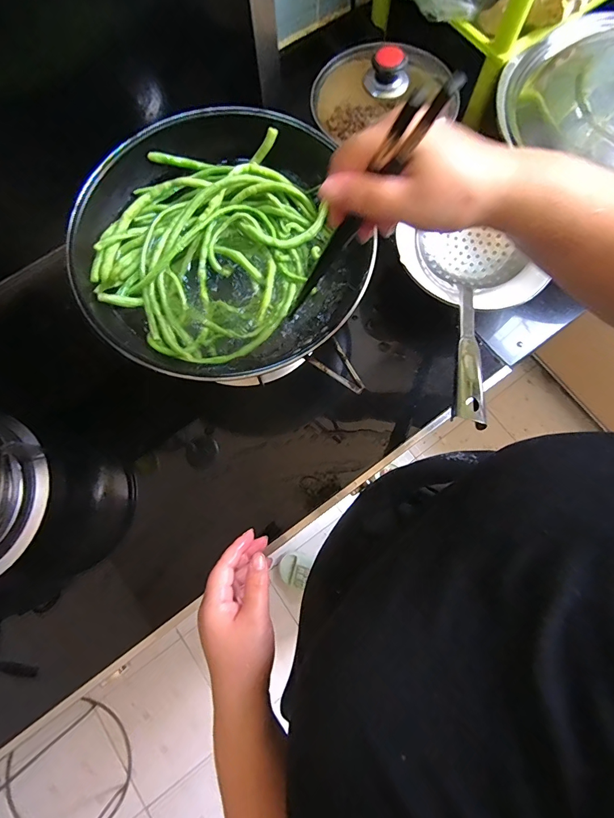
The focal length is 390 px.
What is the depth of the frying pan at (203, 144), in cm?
42.9
